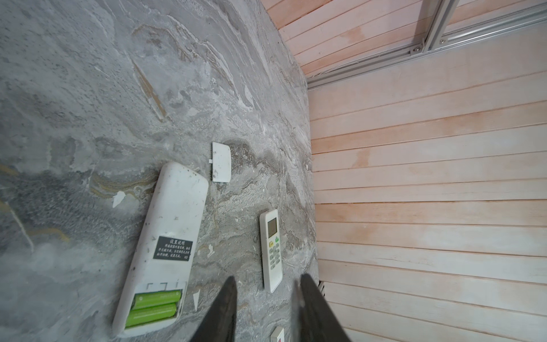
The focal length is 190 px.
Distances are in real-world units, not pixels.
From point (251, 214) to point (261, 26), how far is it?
363 millimetres

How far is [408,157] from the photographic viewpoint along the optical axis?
629 millimetres

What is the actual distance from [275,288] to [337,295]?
0.498 metres

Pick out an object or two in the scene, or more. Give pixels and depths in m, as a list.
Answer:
- remote [171,225]: 0.175 m

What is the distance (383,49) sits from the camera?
632 millimetres

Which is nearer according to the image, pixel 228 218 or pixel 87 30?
pixel 87 30

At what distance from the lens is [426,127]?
1.996ft

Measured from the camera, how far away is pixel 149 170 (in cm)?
17.8

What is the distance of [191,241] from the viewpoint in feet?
0.633

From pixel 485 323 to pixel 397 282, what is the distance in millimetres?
218

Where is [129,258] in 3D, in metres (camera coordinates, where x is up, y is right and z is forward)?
(-0.064, -0.115, 0.159)

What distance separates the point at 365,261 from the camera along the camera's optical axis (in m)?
0.681

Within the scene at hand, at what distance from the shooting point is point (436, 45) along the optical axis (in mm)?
570

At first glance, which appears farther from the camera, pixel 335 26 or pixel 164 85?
pixel 335 26

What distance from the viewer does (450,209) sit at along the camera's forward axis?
22.82 inches

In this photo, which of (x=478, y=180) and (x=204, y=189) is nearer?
(x=204, y=189)

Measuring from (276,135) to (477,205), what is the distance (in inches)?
24.47

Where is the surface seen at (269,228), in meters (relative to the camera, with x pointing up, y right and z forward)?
(-0.087, 0.004, 0.342)
